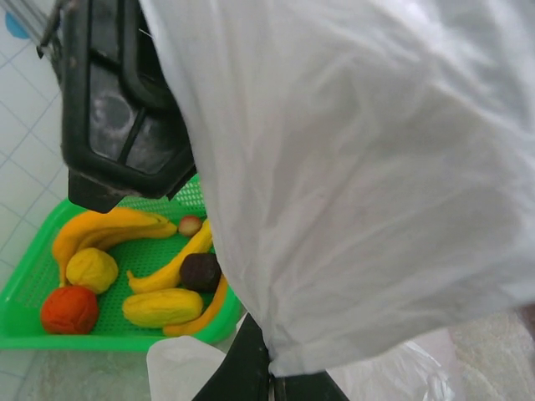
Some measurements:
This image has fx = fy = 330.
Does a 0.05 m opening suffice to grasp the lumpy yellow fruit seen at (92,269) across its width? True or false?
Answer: false
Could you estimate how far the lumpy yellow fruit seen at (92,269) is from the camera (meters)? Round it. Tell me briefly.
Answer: Roughly 0.50 m from the viewpoint.
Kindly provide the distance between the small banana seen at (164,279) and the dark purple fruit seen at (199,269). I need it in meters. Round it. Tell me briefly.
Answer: Straight line: 0.07 m.
